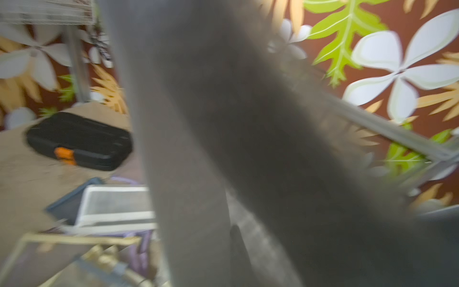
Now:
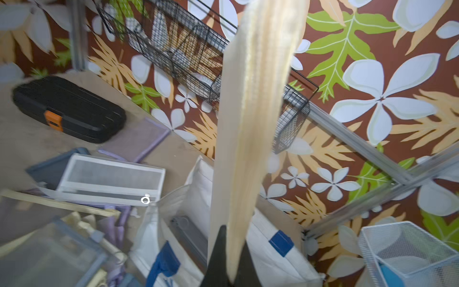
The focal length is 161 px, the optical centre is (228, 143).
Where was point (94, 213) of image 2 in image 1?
[116, 244]
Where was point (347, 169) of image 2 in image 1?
[372, 154]
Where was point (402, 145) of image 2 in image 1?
[432, 118]
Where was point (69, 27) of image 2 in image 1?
[69, 63]
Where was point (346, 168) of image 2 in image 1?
[371, 154]
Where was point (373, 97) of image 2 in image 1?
[390, 71]
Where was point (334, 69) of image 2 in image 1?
[342, 50]
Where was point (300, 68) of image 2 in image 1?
[304, 56]
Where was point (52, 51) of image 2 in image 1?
[58, 88]
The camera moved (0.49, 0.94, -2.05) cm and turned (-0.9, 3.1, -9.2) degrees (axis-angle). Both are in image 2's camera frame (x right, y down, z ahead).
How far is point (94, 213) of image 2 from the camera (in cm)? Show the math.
Match in image 1: (116, 244)
Lens distortion: small, but non-square pixels can throw off triangulation
Depth by eye ≈ 37.3 cm
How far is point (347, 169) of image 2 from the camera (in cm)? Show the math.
Match in image 1: (372, 154)
Lens distortion: small
Without the rotation = (372, 154) rotated by (0.9, -3.1, 9.2) degrees = (354, 172)
Disparity in x = 354 - 347 = 7 px, too small to triangulate
Depth by eye ≈ 52.9 cm
